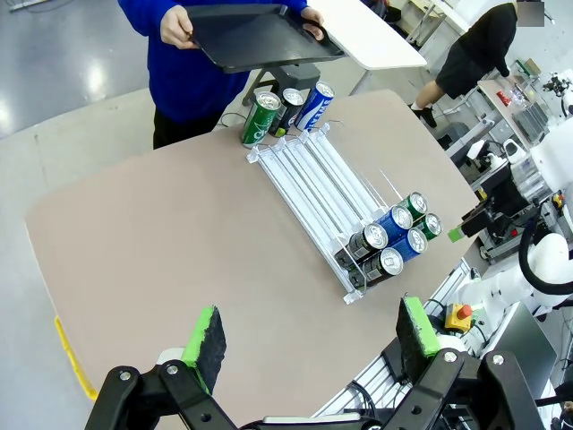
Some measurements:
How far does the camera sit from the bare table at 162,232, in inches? 21.7 in.
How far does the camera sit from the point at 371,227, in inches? 22.8 in.
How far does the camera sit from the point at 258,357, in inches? 20.6 in.
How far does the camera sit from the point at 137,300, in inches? 19.2 in.
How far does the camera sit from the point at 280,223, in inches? 25.8 in.
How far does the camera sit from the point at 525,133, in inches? 63.2 in.
